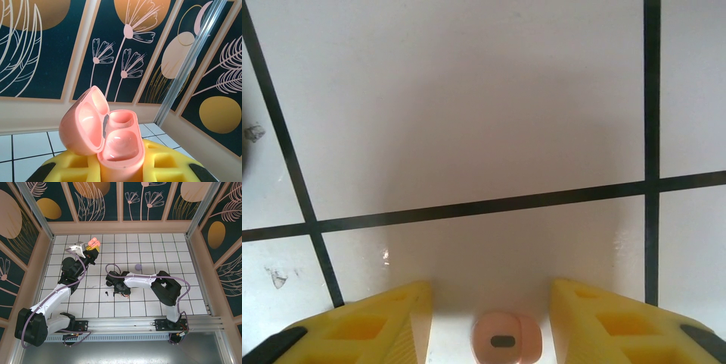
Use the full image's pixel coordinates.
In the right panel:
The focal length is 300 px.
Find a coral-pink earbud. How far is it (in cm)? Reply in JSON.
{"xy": [507, 342], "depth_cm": 8.5}
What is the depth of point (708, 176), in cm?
7.9
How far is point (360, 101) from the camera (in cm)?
7.9
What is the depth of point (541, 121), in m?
0.078
